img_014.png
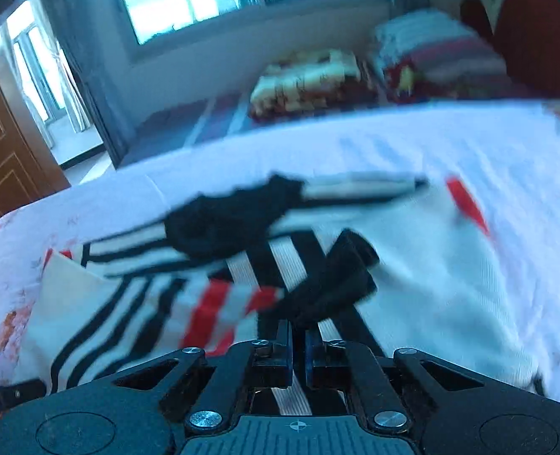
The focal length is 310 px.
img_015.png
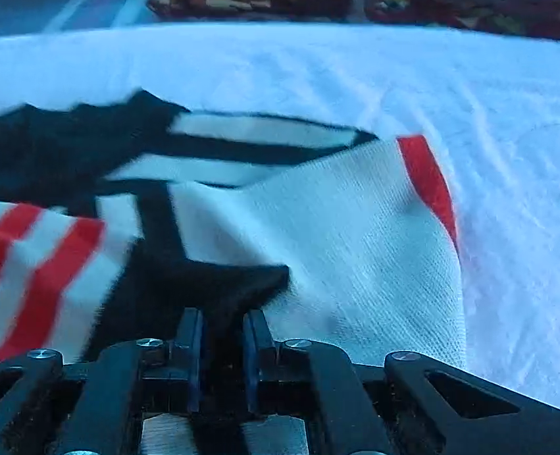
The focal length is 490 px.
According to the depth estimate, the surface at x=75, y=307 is 184 mm from the camera.
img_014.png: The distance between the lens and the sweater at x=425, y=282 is 200 mm.
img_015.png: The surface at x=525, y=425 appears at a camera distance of 64 mm.
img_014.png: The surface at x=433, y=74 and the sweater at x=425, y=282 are 1151 mm apart.
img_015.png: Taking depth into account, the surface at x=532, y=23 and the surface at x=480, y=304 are 1189 mm apart.
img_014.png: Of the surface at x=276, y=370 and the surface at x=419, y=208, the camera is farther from the surface at x=419, y=208.
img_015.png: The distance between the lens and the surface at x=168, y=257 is 212 mm.
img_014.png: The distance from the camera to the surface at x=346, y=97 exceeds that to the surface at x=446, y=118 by 712 mm.
